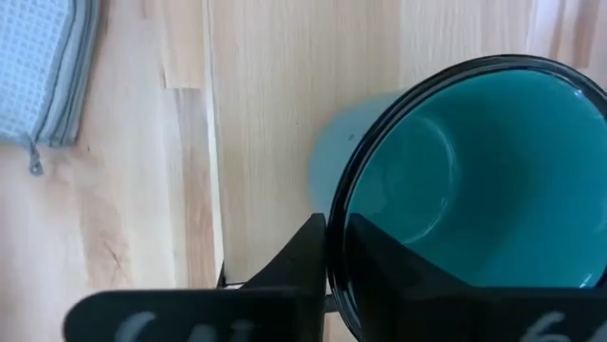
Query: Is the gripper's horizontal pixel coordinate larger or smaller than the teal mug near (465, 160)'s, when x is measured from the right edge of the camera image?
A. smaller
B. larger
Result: B
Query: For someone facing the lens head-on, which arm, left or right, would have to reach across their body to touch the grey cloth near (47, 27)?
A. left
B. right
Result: A
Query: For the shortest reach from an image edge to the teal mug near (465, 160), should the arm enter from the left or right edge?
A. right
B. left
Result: A
